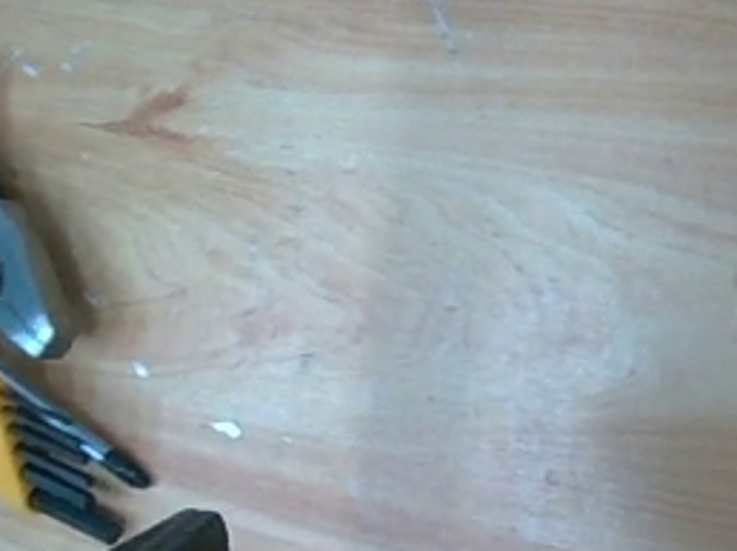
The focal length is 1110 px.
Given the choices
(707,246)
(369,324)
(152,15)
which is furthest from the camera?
(152,15)

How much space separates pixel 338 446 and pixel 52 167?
0.317 ft

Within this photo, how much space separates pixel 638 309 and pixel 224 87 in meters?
0.104

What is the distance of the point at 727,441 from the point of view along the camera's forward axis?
0.647 ft

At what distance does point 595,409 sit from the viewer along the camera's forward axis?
210 millimetres

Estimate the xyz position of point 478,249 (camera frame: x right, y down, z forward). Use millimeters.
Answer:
(22, -5, 223)

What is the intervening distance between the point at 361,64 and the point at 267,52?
2.3cm

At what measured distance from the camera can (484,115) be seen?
223 mm

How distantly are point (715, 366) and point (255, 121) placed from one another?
11.2 cm

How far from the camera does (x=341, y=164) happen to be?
23.8 cm

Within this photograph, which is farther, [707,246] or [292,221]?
[292,221]

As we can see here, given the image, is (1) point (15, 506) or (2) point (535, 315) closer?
(2) point (535, 315)

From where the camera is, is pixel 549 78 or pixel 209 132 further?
pixel 209 132

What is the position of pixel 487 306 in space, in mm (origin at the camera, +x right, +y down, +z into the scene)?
(24, 6, 222)

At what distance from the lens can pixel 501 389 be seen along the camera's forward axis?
0.220m

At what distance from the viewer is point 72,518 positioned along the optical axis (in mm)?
264

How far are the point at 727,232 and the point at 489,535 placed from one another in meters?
0.077

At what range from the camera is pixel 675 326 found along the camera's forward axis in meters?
0.203

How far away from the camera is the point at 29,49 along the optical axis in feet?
0.917

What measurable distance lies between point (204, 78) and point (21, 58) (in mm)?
52

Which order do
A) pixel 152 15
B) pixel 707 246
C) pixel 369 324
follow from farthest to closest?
1. pixel 152 15
2. pixel 369 324
3. pixel 707 246

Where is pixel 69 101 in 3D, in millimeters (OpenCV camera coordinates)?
(-66, -39, 274)

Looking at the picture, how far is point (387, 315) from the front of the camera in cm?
23.3
